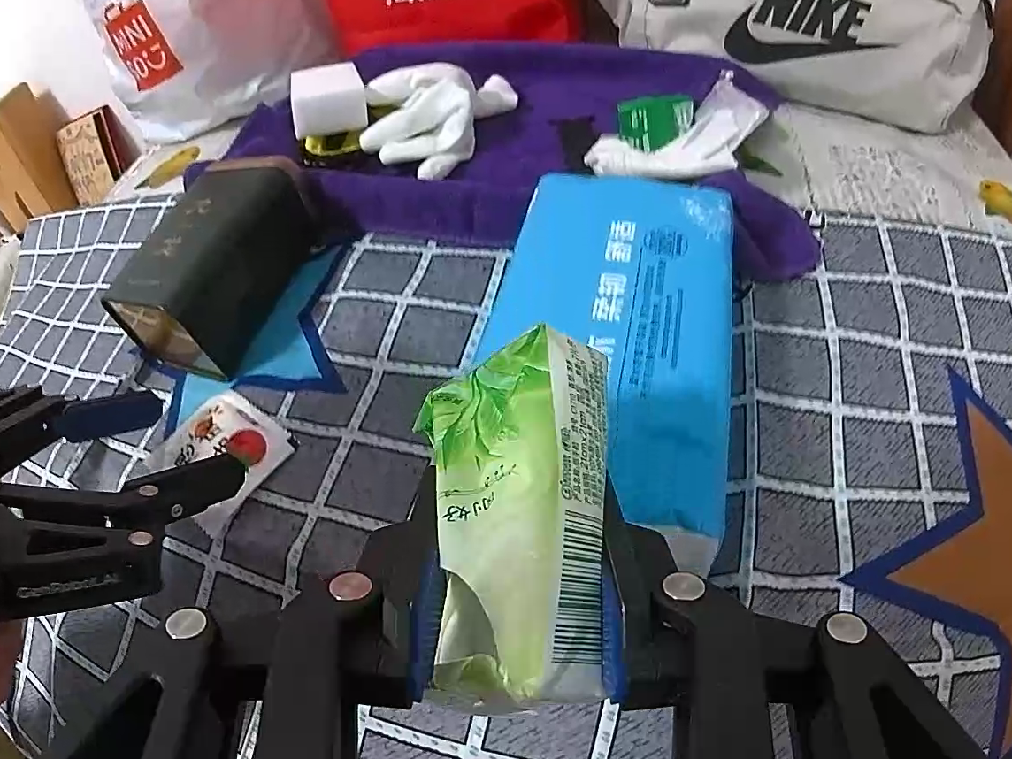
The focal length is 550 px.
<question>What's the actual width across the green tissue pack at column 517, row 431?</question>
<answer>Somewhere near 30 mm.</answer>
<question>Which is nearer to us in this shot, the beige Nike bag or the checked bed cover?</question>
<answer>The checked bed cover, I think.</answer>
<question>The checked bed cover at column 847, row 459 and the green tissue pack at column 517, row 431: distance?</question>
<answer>It's about 169 mm.</answer>
